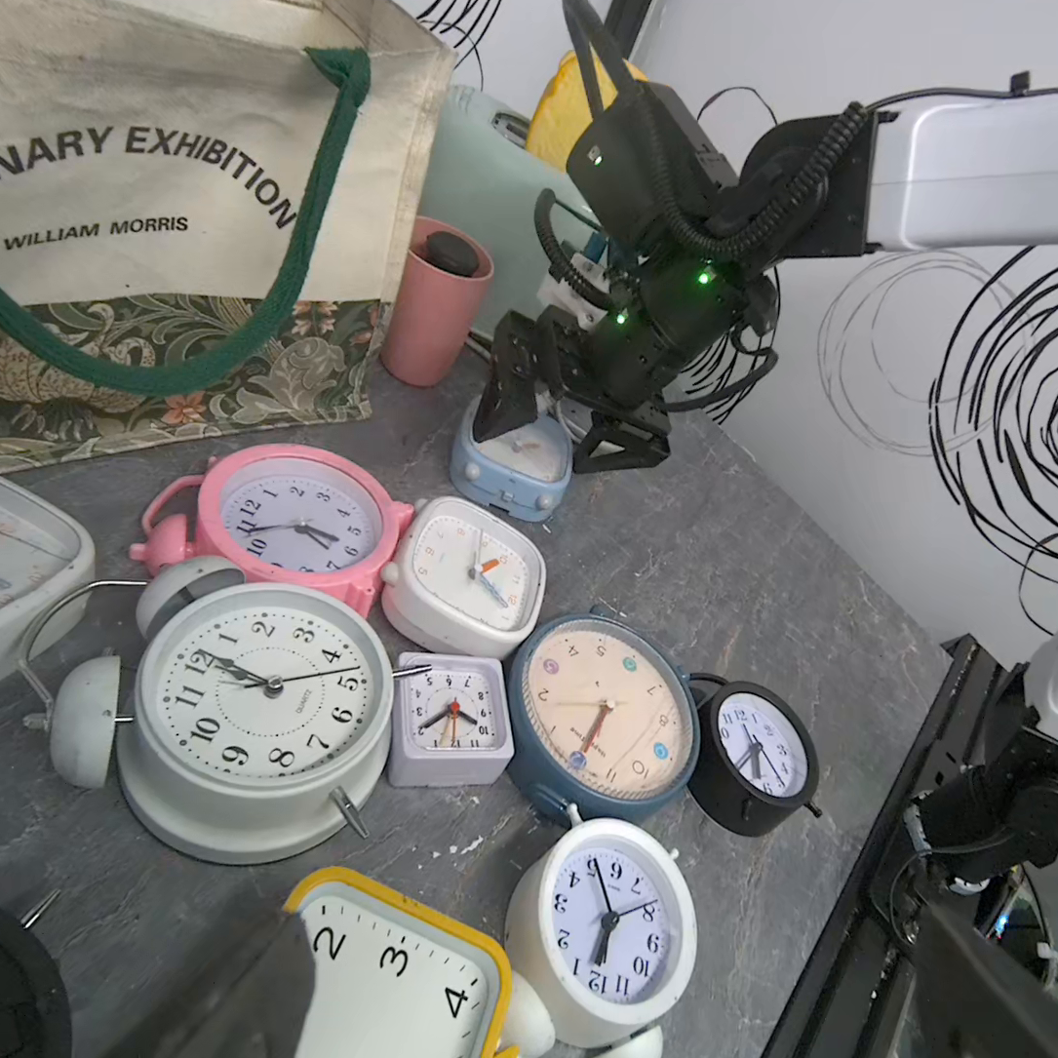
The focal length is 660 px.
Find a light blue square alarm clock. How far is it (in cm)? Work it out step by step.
Pixel: (512, 473)
Edge pixels: (454, 447), (570, 476)
Apparent size = sqrt((570 - 454)^2 + (476 - 447)^2) = 120 px
Real size: about 8.9 cm
Depth = focal length * real size / apparent size = 660 * 8.9 / 120 = 49.0 cm
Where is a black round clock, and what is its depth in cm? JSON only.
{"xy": [759, 769], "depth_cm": 41.8}
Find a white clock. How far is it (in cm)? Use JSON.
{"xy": [466, 574], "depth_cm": 41.0}
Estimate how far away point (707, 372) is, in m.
0.837
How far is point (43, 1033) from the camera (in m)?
0.194
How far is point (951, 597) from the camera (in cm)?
73.1
